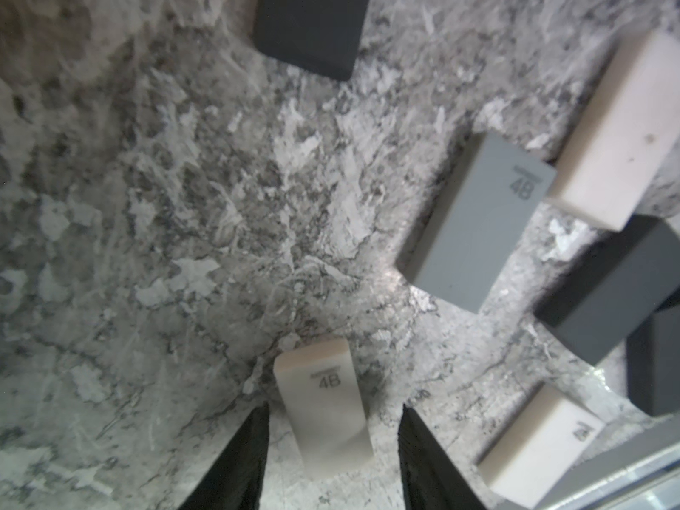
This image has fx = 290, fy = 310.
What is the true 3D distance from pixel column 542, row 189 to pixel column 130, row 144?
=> The segment joining pixel column 542, row 189 and pixel column 130, row 144 has a length of 11.2 centimetres.
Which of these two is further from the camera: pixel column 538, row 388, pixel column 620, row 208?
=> For pixel column 538, row 388 versus pixel column 620, row 208, the deeper object is pixel column 538, row 388.
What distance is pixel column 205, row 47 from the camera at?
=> Pixel column 205, row 47 lies at roughly 7.1 centimetres from the camera.
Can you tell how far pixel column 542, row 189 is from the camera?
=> Looking through the camera, pixel column 542, row 189 is about 8.2 centimetres away.
